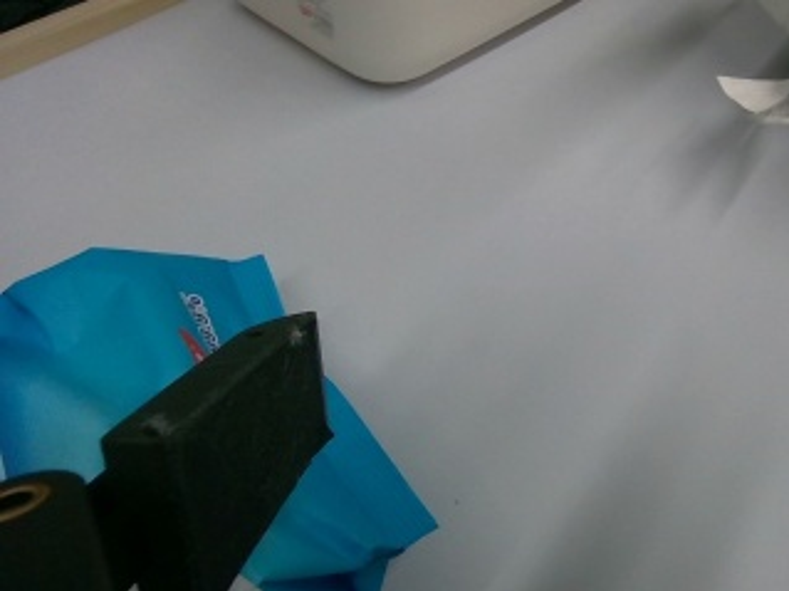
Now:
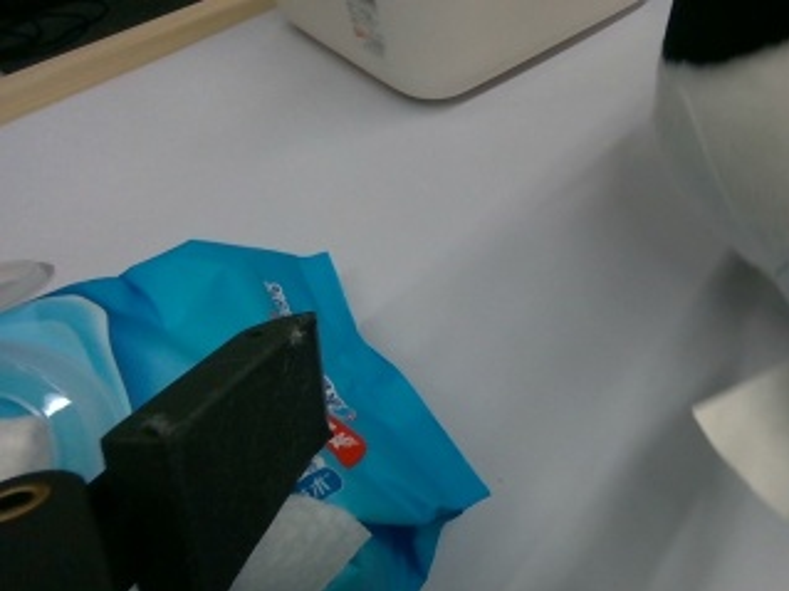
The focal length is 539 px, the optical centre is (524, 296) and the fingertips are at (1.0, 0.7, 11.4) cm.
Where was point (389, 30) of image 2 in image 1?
[338, 7]
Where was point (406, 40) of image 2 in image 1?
[360, 18]
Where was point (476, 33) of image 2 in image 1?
[435, 9]
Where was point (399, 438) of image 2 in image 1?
[334, 469]
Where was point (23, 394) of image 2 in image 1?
out of view
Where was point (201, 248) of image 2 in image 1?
[104, 256]
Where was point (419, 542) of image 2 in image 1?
[360, 582]
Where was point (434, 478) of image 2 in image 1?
[372, 514]
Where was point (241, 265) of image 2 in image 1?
[152, 275]
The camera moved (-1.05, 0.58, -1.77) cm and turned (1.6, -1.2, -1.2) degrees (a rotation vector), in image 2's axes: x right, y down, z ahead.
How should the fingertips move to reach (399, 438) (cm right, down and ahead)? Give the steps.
Match in image 1: (334, 469)
Lens distortion: small
Corrected for the turn = (334, 469) rotated by (-1.6, 1.2, 1.2) degrees = (341, 481)
Shift in x = 341 - 399 = -58 px
Pixels from centre = 341 - 524 = -183 px
Depth = (focal length · move right - pixels from centre · move ahead) / shift = (539 · (-1.05) - (-183) · (-1.77)) / (-58) = (-565.95 - 323.91) / (-58) = -889.86 / (-58) = 15.3 cm
Right of the camera = (x - centre x) · depth / focal length = (399 - 524) · 15.3 / 539 = -3.5 cm
Down from the camera = (y - centre y) · depth / focal length = (438 - 296) · 15.3 / 539 = 4.0 cm
Offset = (right, down, depth) - fingertips = (-3.5, 4.0, 15.3) - (1.0, 0.7, 11.4) = (-4.5, 3.3, 3.9) cm
Would the fingertips close on that exact spot? no
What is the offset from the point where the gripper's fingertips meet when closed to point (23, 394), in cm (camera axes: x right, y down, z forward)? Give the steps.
Match in image 1: out of view, so can't triangulate
Depth by eye ≈ 12.3 cm
Right of the camera ≈ -11.6 cm
Down from the camera ≈ 2.3 cm
Offset = (right, down, depth) - fingertips = (-11.6, 2.3, 12.3) - (1.0, 0.7, 11.4) = (-12.6, 1.6, 0.9) cm
Would the fingertips close on that exact spot? no
